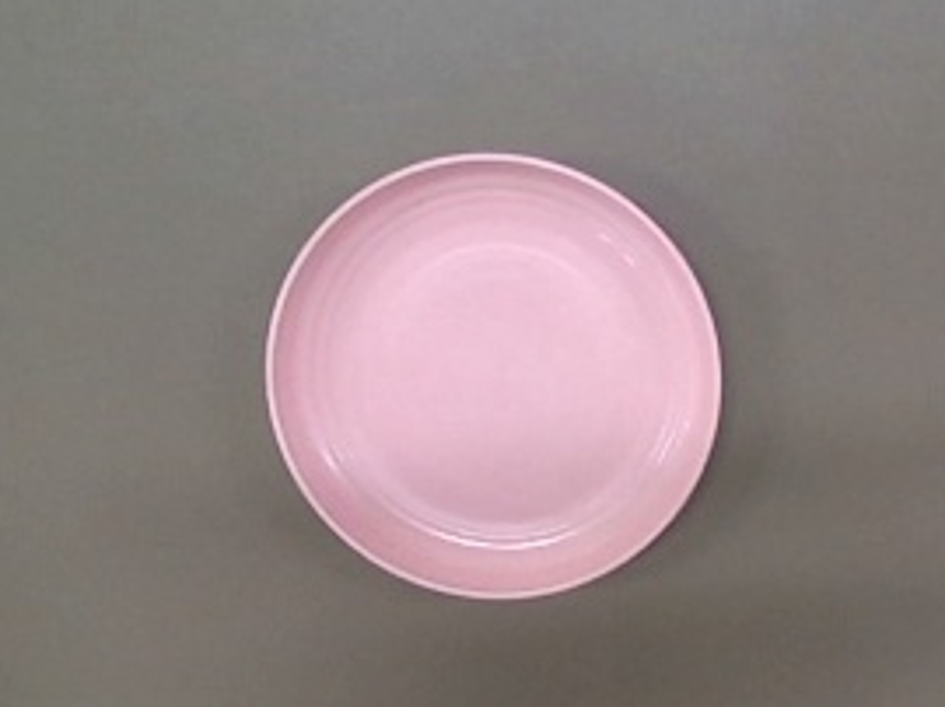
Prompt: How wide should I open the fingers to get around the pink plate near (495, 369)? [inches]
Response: Looks like 7.8 inches.

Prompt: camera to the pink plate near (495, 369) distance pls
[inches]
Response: About 24.1 inches from the camera.

